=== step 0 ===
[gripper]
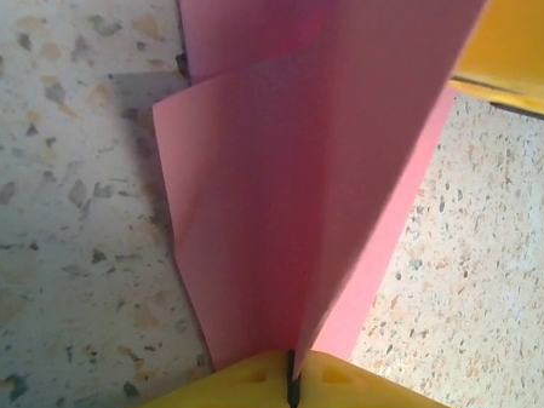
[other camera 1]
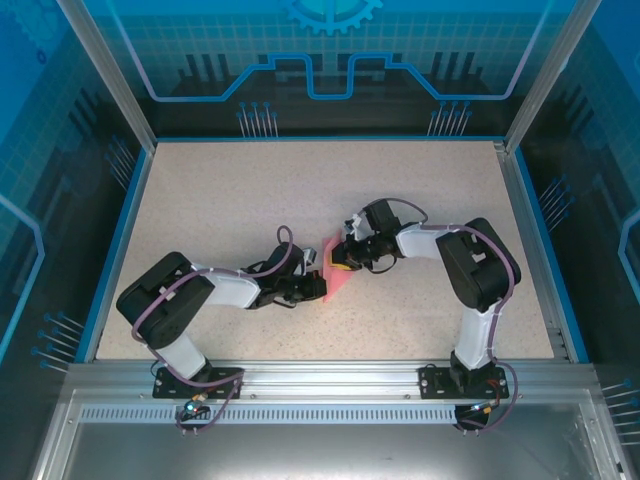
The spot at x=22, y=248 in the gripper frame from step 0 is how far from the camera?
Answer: 65 mm.
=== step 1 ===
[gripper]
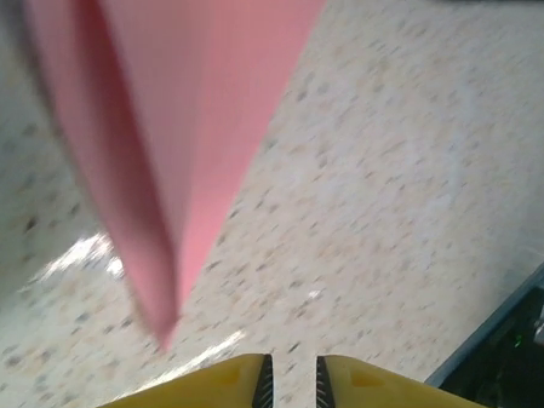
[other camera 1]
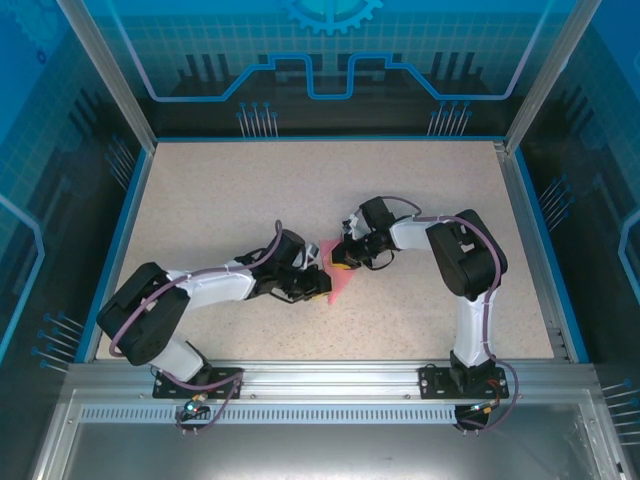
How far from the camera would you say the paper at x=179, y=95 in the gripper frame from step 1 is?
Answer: 116 mm.
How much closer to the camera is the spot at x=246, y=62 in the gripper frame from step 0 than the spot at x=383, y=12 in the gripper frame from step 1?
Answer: 82 mm.
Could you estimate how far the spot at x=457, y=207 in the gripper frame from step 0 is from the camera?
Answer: 137 mm.
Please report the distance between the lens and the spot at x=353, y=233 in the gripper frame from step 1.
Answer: 189 mm.
